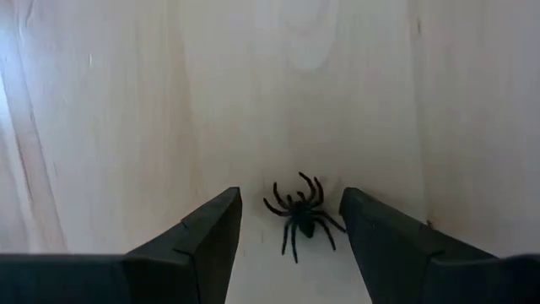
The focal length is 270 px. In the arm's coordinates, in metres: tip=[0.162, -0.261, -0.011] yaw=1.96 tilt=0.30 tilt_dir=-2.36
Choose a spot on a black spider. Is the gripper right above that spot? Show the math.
Black spider: pixel (301, 214)
Going straight down, the gripper lands at: (297, 201)
Error right in the picture ≈ 0.002 m
Error up in the picture ≈ -0.005 m
Picture right, in the arm's axes = (cos(yaw), sin(yaw)) = (cos(1.96), sin(1.96)) = (-0.379, 0.925)
Picture up, in the arm's axes = (-sin(yaw), cos(yaw)) = (-0.925, -0.379)
Move = error right * picture right + error up * picture up = 0.002 * (-0.379, 0.925) + (-0.005) * (-0.925, -0.379) = (0.004, 0.004) m
Goal = tip + move = (0.162, -0.261) + (0.004, 0.004) = (0.166, -0.257) m
Length of the move = sqrt(0.004^2 + 0.004^2) = 0.006 m
Lined up (within 0.02 m)? 0.006 < 0.02, so yes
